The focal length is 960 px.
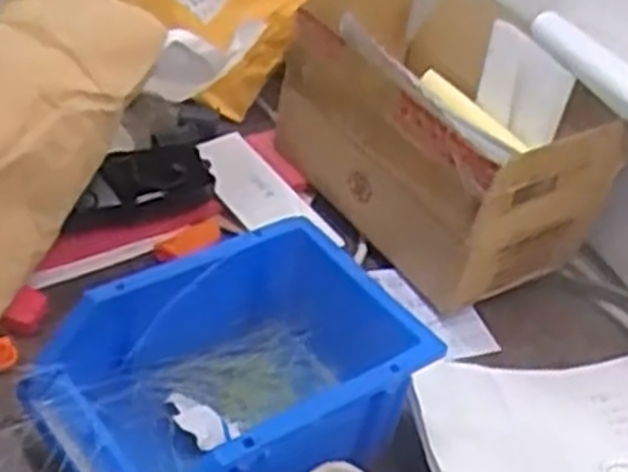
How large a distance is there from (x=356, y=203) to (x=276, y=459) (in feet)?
0.808

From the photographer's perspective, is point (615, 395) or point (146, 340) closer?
point (146, 340)

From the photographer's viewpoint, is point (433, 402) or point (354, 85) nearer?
point (433, 402)

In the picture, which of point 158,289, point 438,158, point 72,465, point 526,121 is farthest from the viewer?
point 526,121

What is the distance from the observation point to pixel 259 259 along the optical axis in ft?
1.734

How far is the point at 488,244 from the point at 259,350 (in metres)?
0.151

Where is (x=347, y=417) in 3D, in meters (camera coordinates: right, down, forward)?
(0.016, 0.087, 0.465)

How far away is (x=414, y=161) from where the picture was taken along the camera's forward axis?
1.955 ft

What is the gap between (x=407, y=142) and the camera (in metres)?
0.593

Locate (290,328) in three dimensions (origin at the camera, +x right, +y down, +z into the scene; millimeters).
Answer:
(-14, 53, 557)

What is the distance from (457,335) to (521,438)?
8.8cm

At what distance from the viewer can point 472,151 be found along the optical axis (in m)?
0.545

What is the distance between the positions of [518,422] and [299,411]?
0.169 metres

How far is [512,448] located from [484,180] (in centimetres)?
14.7

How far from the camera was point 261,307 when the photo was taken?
54.5cm

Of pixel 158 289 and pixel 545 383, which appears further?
pixel 545 383

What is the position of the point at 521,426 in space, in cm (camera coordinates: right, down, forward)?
(11.6, 10.7, 55.5)

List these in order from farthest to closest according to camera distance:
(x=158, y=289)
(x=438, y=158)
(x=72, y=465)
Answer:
(x=438, y=158) → (x=158, y=289) → (x=72, y=465)

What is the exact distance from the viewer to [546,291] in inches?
25.54

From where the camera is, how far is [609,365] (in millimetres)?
604

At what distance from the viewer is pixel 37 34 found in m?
0.530

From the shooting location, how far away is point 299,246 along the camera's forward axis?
1.752 feet

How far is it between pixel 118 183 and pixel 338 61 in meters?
0.168
